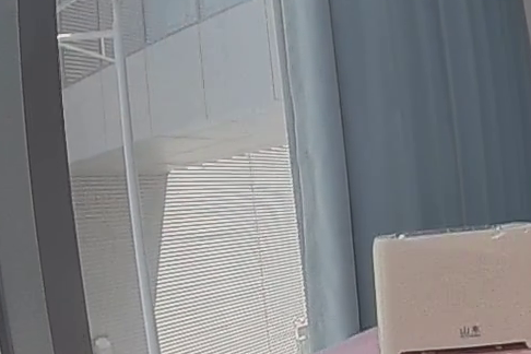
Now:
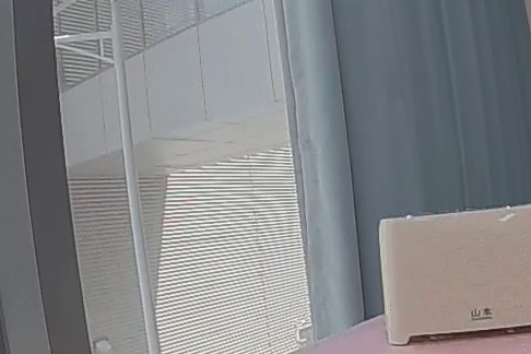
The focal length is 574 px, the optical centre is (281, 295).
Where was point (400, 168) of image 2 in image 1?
[396, 178]
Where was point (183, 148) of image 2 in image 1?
[183, 145]
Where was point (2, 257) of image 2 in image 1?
[7, 268]
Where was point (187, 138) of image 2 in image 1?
[187, 136]
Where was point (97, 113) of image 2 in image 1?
[98, 110]
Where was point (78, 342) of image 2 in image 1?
[80, 352]
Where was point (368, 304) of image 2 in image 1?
[363, 312]
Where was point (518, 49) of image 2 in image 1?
[516, 54]
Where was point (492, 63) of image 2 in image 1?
[489, 69]
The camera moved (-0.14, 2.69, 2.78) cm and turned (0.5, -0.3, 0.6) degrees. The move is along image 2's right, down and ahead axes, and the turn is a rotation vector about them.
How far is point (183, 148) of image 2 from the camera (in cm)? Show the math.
Same point in image 1: (183, 145)
Lens distortion: small
Without the rotation = (183, 145) rotated by (-0.5, 0.3, -0.6) degrees = (185, 151)
Parallax in y = 151 - 148 = 3 px, too small to triangulate
Depth ≈ 109.3 cm
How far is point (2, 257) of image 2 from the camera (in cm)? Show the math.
Same point in image 1: (7, 268)
Lens distortion: too large to triangulate
Depth ≈ 80.7 cm
